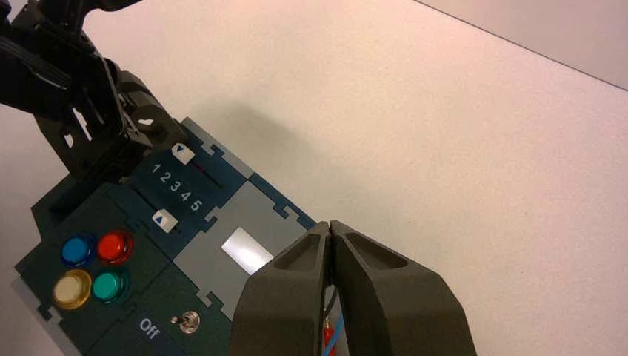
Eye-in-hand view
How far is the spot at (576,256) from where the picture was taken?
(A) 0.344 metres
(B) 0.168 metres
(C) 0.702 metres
A
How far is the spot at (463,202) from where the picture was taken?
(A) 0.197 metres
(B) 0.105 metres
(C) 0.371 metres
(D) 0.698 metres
C
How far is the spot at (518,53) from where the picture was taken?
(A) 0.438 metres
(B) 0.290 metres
A
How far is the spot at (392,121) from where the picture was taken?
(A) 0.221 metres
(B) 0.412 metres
B
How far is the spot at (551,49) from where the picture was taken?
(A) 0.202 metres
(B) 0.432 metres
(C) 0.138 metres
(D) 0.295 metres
B
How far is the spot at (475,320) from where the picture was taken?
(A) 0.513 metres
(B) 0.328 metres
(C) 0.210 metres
B
